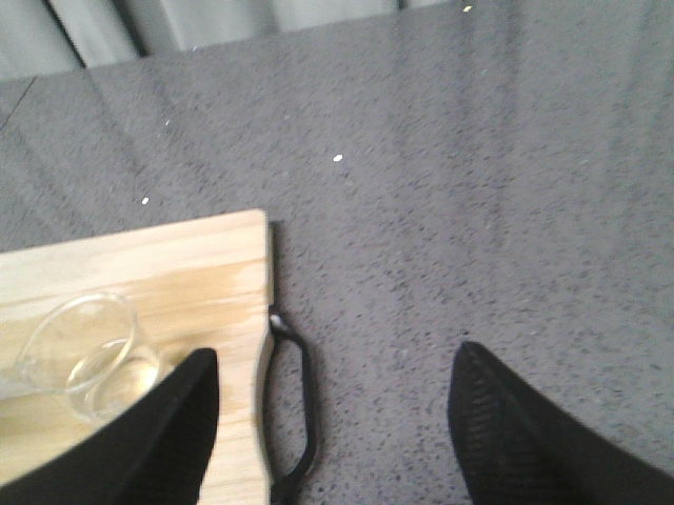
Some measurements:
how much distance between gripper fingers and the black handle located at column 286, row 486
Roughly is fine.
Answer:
It's 13 centimeters.
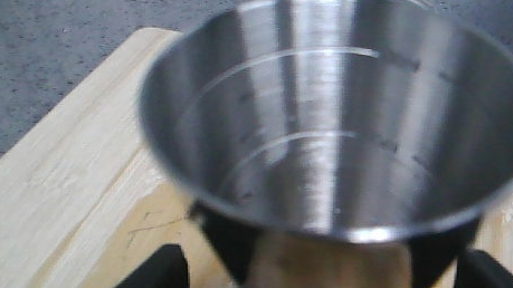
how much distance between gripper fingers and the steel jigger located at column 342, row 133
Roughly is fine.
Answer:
It's 4 centimeters.
